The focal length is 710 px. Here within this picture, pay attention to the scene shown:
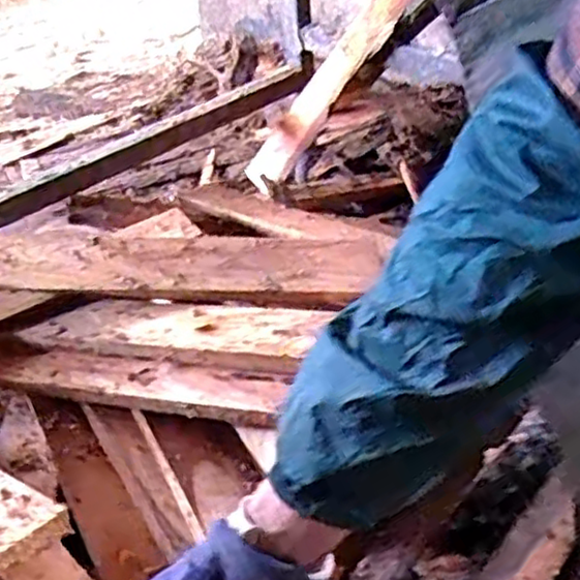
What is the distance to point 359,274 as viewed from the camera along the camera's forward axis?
72.8cm

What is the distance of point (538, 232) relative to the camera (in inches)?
12.30

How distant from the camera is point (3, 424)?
0.71 meters

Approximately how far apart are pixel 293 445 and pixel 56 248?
43.5 cm

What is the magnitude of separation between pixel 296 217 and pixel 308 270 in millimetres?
140

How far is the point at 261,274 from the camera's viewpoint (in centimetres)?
72.5

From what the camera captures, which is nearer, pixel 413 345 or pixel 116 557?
pixel 413 345

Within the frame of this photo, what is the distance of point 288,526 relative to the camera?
41.4cm

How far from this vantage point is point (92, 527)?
1.990 ft

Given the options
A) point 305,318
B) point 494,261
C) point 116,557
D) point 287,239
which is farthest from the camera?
point 287,239

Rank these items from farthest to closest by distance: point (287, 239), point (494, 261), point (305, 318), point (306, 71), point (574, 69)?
point (306, 71)
point (287, 239)
point (305, 318)
point (494, 261)
point (574, 69)

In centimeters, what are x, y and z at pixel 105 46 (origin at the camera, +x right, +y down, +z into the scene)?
(-49.6, -65.8, 187.6)

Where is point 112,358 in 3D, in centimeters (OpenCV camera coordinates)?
(-16.8, 6.4, 67.2)

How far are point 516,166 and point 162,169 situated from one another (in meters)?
0.97

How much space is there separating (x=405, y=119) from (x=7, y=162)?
28.90 inches

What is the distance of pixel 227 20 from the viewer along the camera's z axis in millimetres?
1570

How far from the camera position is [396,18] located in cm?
95.2

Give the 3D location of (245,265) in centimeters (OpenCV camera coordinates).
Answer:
(-4.6, -2.6, 73.2)

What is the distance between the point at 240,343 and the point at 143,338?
0.321 feet

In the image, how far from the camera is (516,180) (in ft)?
1.04

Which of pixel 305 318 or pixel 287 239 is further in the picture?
pixel 287 239

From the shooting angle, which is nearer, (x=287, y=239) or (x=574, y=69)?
(x=574, y=69)

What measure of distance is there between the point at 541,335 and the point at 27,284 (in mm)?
527
